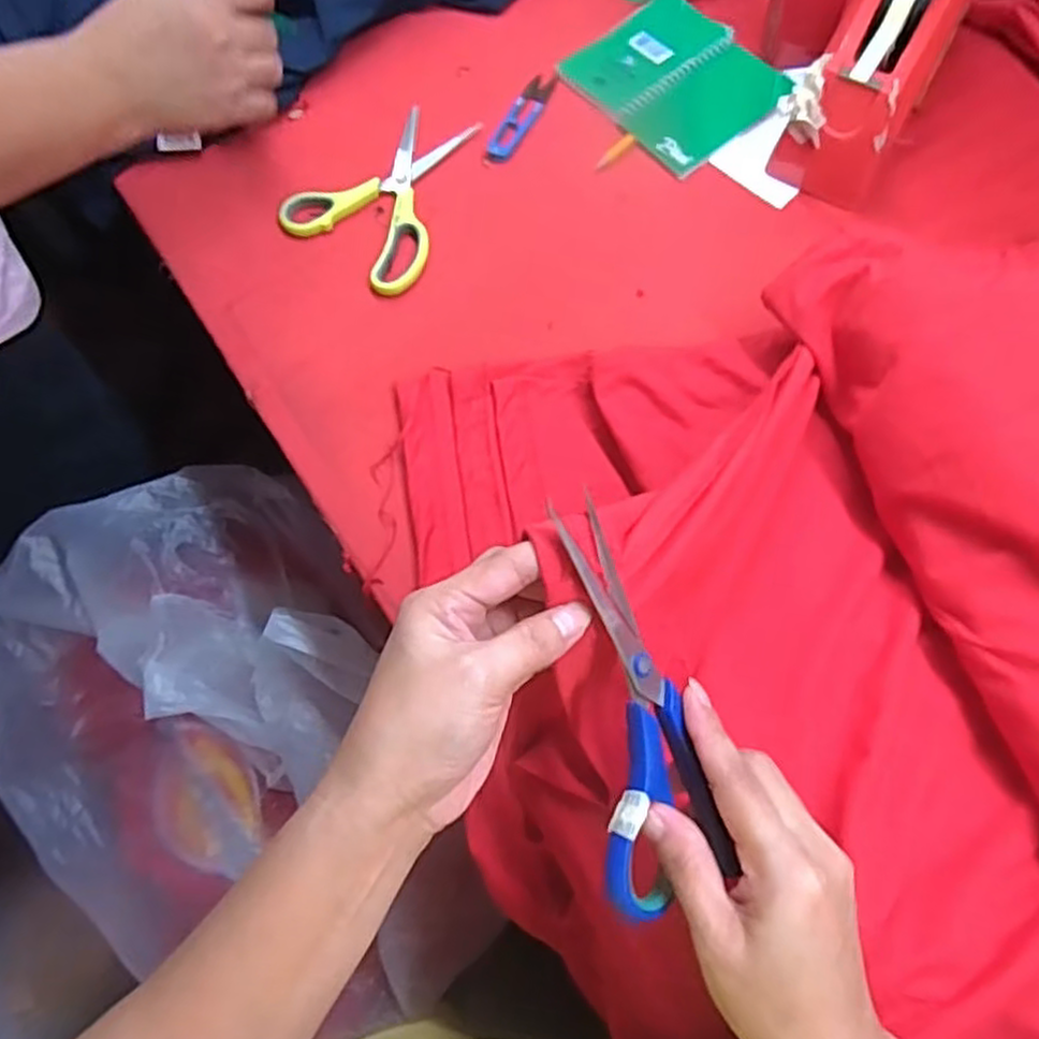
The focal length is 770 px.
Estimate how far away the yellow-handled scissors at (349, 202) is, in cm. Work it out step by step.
Opposite edges: (466, 129), (398, 296)
Real size across the line of sight ~ 14.2 cm
Apparent size = sqrt((466 - 398)**2 + (296 - 129)**2) = 180 px
Depth = focal length * real size / apparent size = 770 * 14.2 / 180 = 60.7 cm
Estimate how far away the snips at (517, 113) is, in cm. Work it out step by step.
Opposite edges: (553, 75), (491, 161)
Real size across the line of sight ~ 8.6 cm
Apparent size = sqrt((553 - 491)**2 + (161 - 75)**2) = 106 px
Depth = focal length * real size / apparent size = 770 * 8.6 / 106 = 62.5 cm
